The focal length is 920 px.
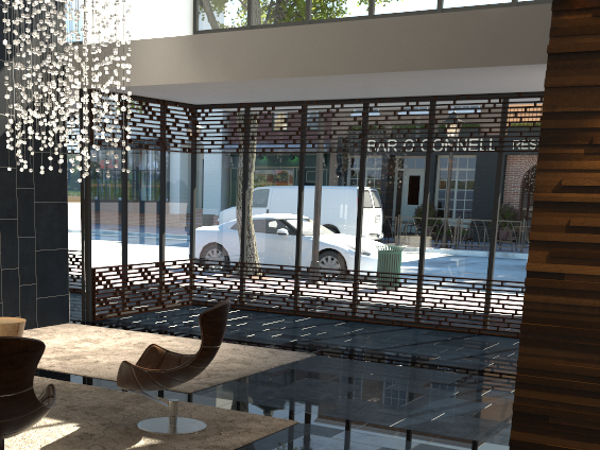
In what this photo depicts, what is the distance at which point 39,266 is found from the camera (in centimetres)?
1064

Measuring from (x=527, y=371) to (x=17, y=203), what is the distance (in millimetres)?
6518

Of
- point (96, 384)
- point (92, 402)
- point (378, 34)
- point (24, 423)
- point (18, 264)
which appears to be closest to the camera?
point (24, 423)

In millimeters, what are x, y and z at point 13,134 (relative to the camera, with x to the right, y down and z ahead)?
(-3174, -1001, 10255)

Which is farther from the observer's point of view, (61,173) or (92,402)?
(61,173)

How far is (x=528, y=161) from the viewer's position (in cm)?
1117

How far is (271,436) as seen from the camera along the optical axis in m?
6.19

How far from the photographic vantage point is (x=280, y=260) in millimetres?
12699

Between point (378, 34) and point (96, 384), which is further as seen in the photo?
point (378, 34)

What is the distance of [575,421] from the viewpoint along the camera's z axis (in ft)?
18.8

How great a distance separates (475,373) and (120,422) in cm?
387

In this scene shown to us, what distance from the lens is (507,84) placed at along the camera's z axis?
10.4 meters

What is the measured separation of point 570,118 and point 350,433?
2.45 m

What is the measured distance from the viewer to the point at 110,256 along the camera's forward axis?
38.7 feet

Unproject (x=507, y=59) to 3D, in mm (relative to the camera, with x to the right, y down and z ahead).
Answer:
(1841, -1433, 8927)

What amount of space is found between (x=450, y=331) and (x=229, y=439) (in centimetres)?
599

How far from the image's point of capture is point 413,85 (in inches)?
416

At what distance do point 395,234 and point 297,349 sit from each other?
2717 mm

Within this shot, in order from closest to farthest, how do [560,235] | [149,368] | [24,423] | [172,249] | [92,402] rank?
[24,423] < [560,235] < [149,368] < [92,402] < [172,249]

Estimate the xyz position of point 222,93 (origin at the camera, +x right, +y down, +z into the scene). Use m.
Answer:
(-0.97, -1.57, 11.70)

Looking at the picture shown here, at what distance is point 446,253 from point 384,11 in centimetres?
303

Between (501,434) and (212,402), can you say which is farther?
(212,402)

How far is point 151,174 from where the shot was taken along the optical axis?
12512mm
